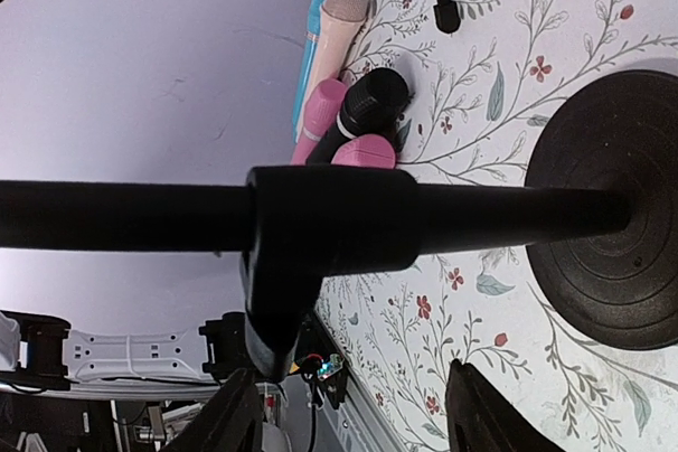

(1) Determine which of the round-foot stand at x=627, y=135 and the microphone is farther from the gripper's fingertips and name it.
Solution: The microphone
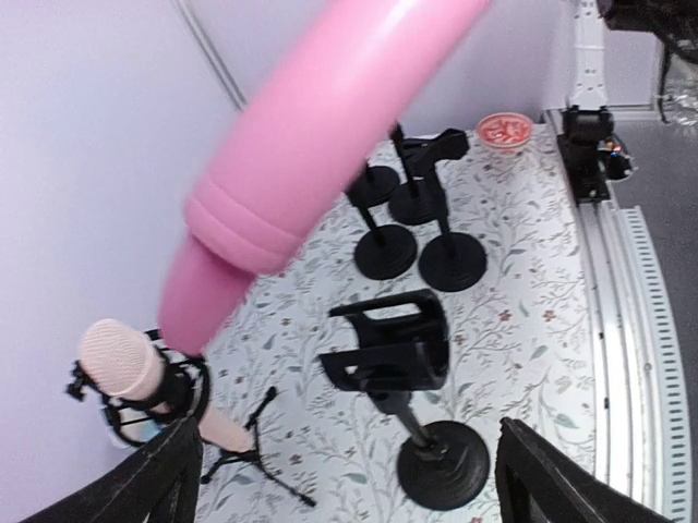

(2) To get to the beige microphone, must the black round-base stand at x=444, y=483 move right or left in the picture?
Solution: Left
